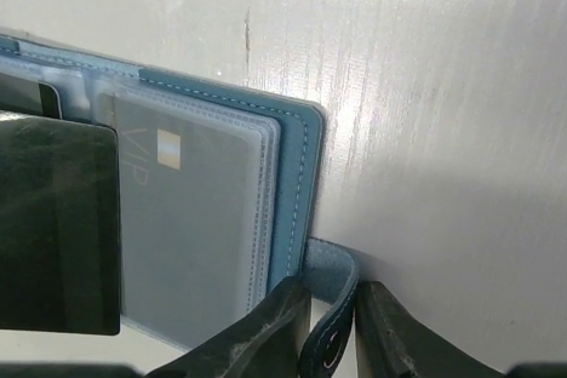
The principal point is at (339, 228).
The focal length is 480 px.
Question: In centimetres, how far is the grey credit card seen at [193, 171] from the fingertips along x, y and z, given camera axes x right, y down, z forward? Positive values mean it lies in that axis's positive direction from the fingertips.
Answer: (-4.1, -3.6, -0.8)

